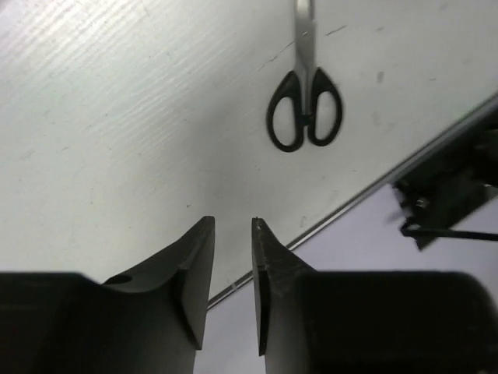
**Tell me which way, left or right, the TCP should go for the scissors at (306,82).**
right

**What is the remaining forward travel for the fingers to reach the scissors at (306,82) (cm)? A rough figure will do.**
13

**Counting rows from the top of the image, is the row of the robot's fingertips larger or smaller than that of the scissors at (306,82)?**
larger

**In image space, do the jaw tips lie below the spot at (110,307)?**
no

